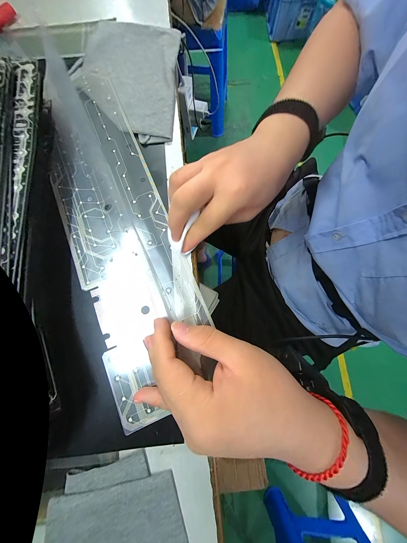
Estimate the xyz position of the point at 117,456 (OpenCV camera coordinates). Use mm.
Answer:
(-75, 162, 159)

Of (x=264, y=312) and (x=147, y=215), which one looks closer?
(x=147, y=215)

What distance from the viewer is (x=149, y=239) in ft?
0.655

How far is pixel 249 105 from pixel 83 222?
1.834 meters

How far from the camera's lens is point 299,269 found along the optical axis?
0.308m

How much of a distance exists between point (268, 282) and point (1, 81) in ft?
1.473

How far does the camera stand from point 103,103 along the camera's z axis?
9.05 inches

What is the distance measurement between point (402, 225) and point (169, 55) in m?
0.354

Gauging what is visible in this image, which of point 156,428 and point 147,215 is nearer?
point 156,428

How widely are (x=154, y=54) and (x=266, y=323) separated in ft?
1.494

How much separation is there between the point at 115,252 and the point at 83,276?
40mm

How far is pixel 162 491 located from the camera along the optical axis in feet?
0.501

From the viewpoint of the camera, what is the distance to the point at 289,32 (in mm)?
1624

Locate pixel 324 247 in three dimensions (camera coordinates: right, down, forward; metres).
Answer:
(0.167, -0.033, 0.250)

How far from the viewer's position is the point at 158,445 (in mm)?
163

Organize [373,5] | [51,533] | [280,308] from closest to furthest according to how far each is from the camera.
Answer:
[51,533] < [373,5] < [280,308]

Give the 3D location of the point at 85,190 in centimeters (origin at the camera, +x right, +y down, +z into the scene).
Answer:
(-13.8, -9.4, 21.1)

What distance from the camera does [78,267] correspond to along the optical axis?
192 millimetres

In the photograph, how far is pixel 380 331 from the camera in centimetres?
20.8

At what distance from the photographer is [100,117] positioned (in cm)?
22.9

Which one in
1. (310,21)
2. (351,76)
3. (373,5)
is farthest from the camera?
(310,21)

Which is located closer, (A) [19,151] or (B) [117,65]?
(A) [19,151]

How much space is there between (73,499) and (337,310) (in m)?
0.397
